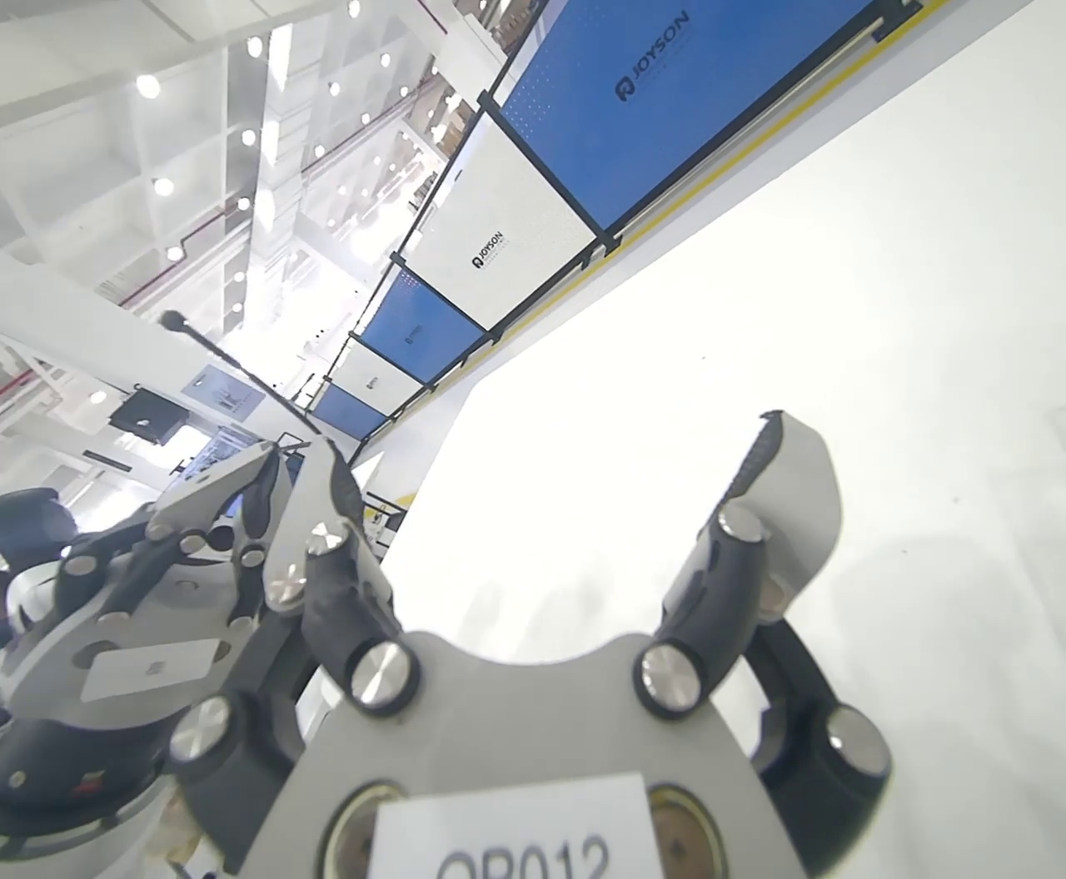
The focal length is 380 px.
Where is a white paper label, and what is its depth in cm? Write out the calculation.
Location: (518, 824)
Endpoints: (375, 826), (652, 826)
Size in the image = 652 - 375 = 277 px
True size ~ 3.3 cm
Distance = focal length * true size / size in the image = 380 * 3.3 / 277 = 4.5 cm
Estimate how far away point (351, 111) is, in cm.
519.6
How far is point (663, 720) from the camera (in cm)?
5.5
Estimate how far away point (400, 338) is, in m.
3.543
